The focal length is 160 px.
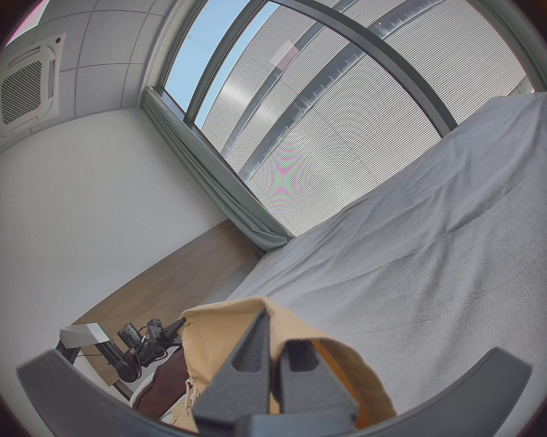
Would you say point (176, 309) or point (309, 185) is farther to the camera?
point (309, 185)

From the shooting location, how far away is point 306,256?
66.4 cm

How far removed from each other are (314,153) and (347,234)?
0.675 m

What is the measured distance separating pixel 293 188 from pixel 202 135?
3.515 ft

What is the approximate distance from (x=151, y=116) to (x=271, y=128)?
1495 mm

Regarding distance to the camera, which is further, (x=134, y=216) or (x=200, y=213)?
(x=200, y=213)

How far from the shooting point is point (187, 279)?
3.101ft

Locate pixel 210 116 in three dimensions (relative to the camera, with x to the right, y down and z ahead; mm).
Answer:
(-600, -984, 1333)

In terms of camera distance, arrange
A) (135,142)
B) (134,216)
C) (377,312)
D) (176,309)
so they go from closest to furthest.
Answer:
(377,312), (176,309), (134,216), (135,142)

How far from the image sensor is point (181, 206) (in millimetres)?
1216

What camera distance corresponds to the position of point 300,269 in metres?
0.596

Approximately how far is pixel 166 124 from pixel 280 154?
1.250 meters

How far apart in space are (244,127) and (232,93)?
337mm

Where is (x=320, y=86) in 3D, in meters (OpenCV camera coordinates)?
(0.303, -0.850, 0.844)

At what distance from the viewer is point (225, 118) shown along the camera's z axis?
1.267 m

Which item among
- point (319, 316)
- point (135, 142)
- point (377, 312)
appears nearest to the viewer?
point (377, 312)

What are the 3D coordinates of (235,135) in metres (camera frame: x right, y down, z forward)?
(-0.327, -0.715, 1.277)

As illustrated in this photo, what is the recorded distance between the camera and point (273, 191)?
49.88 inches

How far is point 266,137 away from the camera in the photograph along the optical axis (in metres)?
1.152

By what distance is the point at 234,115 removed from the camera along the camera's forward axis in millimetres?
1207

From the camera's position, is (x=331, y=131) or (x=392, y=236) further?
(x=331, y=131)

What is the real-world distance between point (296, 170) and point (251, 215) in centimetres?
50.1

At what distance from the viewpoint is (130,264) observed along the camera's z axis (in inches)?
30.83
